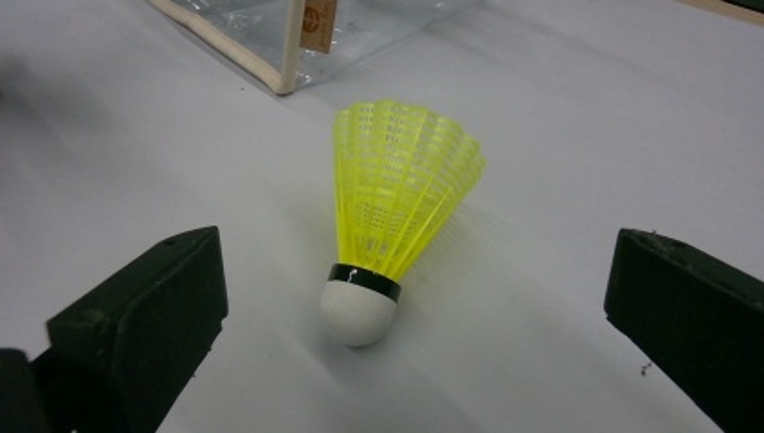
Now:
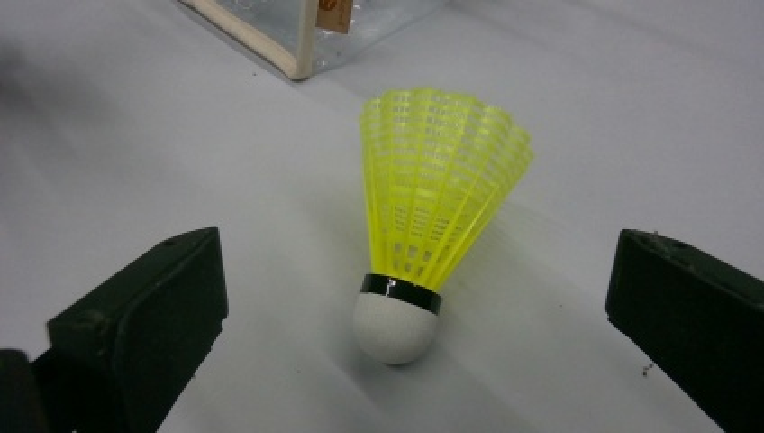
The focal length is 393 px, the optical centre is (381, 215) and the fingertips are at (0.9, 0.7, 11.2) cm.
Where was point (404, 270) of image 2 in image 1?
[366, 259]
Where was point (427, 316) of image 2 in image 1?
[386, 301]
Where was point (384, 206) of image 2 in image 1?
[350, 203]
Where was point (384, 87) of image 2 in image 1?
[354, 100]
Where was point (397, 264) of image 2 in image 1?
[360, 254]
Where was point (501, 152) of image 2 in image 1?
[453, 157]
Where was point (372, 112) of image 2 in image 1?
[341, 122]
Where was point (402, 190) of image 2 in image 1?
[365, 189]
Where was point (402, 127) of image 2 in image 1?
[366, 134]
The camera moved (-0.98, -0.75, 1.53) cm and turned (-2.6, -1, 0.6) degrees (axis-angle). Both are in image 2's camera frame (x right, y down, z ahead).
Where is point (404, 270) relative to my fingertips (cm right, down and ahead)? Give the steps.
In image 1: (366, 259)
Lens distortion: small
Corrected for the turn = (366, 259) rotated by (2.6, 1, -0.6) degrees = (373, 241)
Parallax in x = 373 - 404 = -31 px
Pixels from centre = 373 - 381 = -8 px
Depth = (focal length · move right - pixels from centre · move ahead) / parallax = (393 · (-0.98) - (-8) · 1.53) / (-31) = (-385.14 - (-12.24)) / (-31) = -372.9 / (-31) = 12.0 cm
Right of the camera = (x - centre x) · depth / focal length = (404 - 381) · 12.0 / 393 = 0.7 cm
Down from the camera = (y - centre y) · depth / focal length = (270 - 215) · 12.0 / 393 = 1.7 cm
Offset = (right, down, depth) - fingertips = (0.7, 1.7, 12.0) - (0.9, 0.7, 11.2) = (-0.2, 1.0, 0.8) cm
Between the fingers? maybe
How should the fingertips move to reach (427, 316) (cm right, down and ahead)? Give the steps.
In image 1: (386, 301)
Lens distortion: small
Corrected for the turn = (386, 301) rotated by (2.6, 1, -0.6) degrees = (394, 282)
Parallax in y = 282 - 316 = -34 px
Pixels from centre = 282 - 215 = 67 px
Depth = (focal length · move down - pixels from centre · move ahead) / parallax = (393 · (-0.75) - 67 · 1.53) / (-34) = (-294.75 - 102.51) / (-34) = -397.26 / (-34) = 11.7 cm
Right of the camera = (x - centre x) · depth / focal length = (427 - 381) · 11.7 / 393 = 1.4 cm
Down from the camera = (y - centre y) · depth / focal length = (316 - 215) · 11.7 / 393 = 3.0 cm
Offset = (right, down, depth) - fingertips = (1.4, 3.0, 11.7) - (0.9, 0.7, 11.2) = (0.5, 2.3, 0.5) cm
Between the fingers? no
